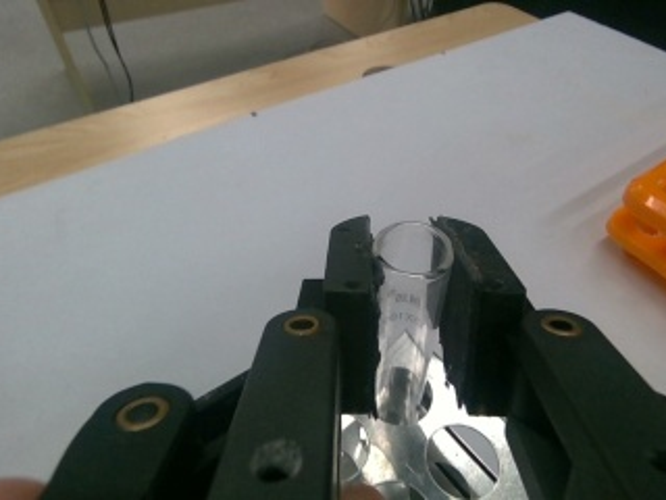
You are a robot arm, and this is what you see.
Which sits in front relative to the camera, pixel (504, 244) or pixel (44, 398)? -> pixel (44, 398)
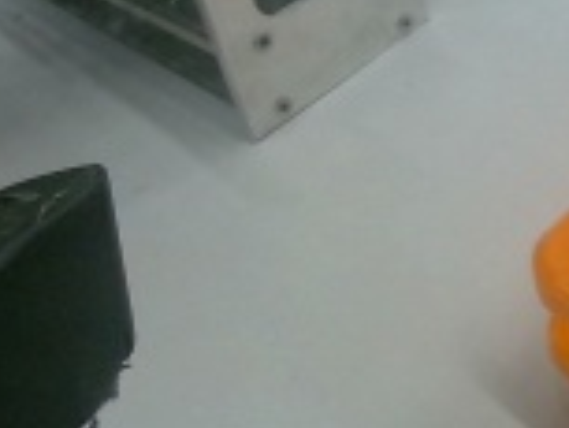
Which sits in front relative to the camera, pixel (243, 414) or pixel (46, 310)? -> pixel (46, 310)
